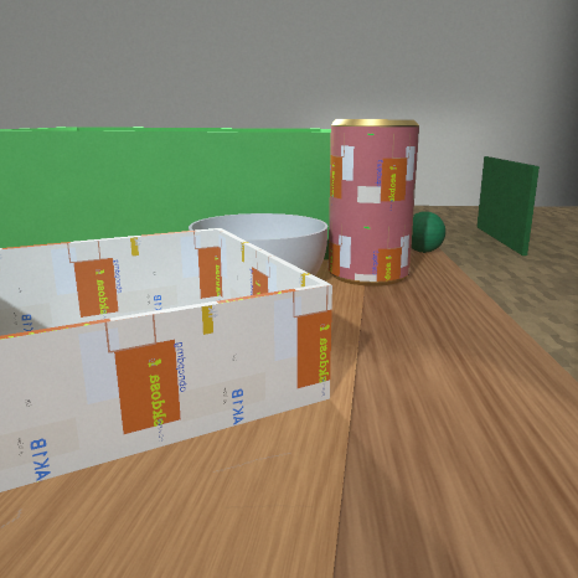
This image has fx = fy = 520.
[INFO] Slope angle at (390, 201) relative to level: 90°
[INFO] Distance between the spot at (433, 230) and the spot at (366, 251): 12.4 centimeters
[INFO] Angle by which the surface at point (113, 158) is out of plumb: 0°
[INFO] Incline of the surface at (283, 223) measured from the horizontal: 88°
